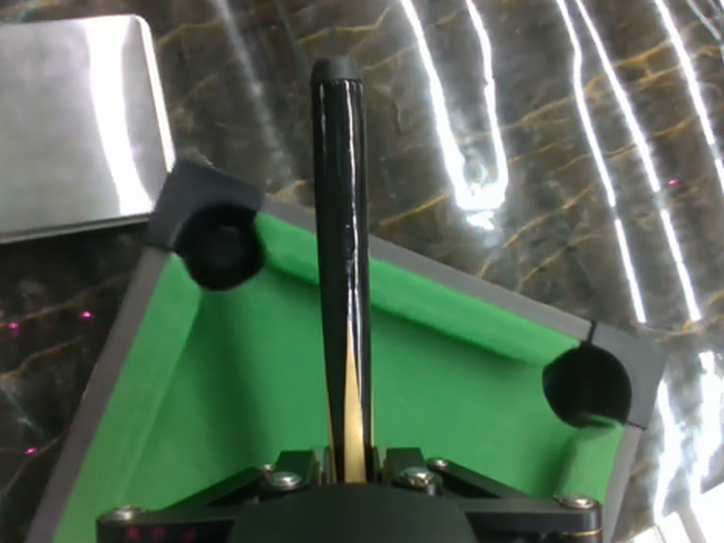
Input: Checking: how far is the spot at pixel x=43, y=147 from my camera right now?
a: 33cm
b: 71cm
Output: a
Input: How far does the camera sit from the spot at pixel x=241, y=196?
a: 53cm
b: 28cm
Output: b
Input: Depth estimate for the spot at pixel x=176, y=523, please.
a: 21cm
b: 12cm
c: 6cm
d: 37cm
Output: b
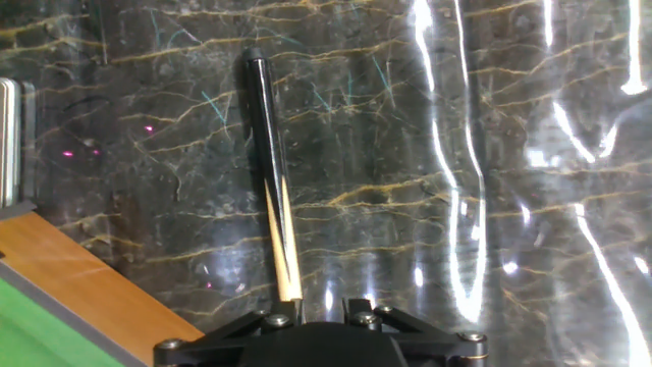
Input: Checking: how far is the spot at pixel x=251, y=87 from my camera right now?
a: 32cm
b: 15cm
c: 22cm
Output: a
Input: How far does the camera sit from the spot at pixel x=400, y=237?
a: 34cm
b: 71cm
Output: a
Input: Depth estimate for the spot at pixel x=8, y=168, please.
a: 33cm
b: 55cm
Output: a
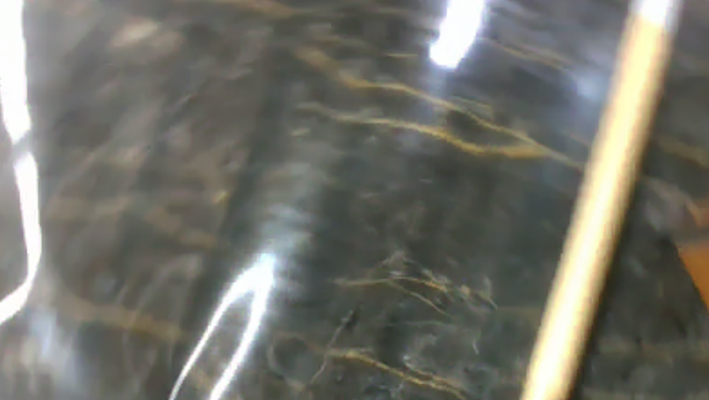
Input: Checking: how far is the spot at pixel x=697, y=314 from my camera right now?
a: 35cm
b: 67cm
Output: a
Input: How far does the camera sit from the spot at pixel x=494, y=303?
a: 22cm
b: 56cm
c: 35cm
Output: c
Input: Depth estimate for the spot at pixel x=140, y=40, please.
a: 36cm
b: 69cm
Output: a
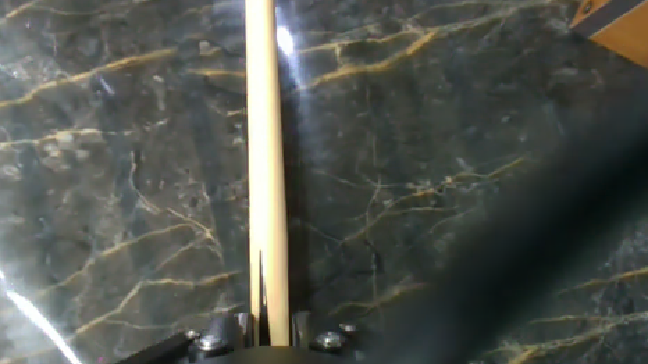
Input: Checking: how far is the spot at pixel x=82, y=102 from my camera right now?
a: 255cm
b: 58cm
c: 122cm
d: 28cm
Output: d
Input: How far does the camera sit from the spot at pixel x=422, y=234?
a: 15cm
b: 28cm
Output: b
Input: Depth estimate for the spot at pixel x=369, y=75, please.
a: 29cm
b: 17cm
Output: a
